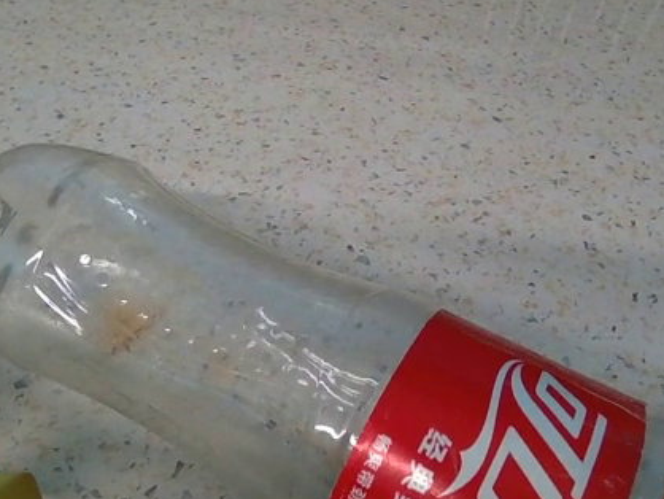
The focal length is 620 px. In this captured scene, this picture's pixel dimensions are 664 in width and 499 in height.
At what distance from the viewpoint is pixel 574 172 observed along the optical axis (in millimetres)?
256

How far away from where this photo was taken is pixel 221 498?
15.9 cm

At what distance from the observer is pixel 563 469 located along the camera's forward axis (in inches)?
4.22

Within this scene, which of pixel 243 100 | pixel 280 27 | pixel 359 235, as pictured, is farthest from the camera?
pixel 280 27

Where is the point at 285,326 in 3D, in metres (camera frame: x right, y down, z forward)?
(-0.010, 0.016, 0.131)

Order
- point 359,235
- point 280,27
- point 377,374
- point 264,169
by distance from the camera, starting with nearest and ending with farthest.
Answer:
1. point 377,374
2. point 359,235
3. point 264,169
4. point 280,27

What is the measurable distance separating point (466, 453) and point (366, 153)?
0.552ft

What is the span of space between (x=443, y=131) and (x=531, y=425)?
18.1cm

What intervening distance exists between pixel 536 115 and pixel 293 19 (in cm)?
13.8

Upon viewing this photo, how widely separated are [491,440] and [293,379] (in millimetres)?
40

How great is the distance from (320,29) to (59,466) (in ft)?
0.810

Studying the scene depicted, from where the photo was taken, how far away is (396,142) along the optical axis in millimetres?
265

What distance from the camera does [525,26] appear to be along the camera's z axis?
0.340 m

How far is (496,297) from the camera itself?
0.685ft

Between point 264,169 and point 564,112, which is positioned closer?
point 264,169

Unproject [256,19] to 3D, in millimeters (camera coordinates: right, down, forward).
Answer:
(-40, -121, 333)

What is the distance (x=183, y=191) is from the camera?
239 mm

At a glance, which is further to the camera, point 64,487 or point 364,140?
point 364,140

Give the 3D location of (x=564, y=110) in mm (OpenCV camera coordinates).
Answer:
(107, -64, 287)

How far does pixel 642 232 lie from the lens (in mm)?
234

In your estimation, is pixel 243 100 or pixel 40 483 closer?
pixel 40 483

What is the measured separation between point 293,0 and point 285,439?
0.286 meters

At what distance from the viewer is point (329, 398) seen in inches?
4.75
